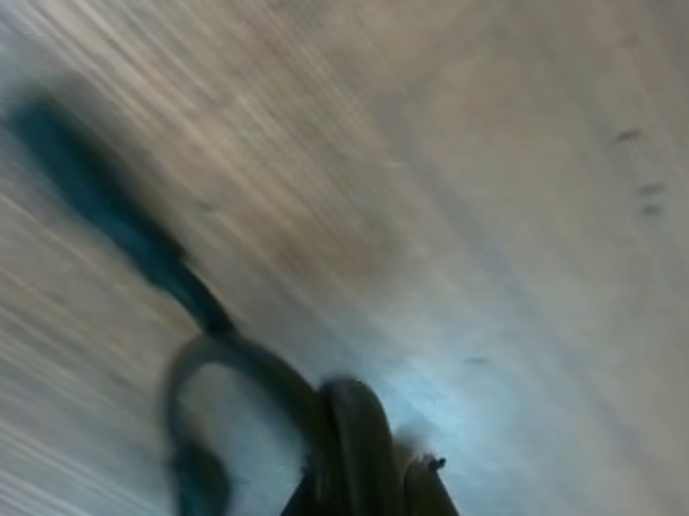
Compute the depth of the point at (63, 422) in camera coordinates. Report lengths in cm. -> 18.8
How far away does the point at (296, 1) sit from the point where this was shot, in cm? -> 17.6
Estimate how far from the lens the point at (109, 504) is. Report lengths in cm. -> 20.1
In three-dimensional space, how far apart are the point at (366, 197) and the point at (63, 422), in cm? -> 11.0
Work out which of the point at (217, 243) and the point at (521, 268) is closer to the camera. -> point at (217, 243)
Now find how far the point at (217, 243) is from the point at (296, 1). Report lengths in cm. -> 7.0
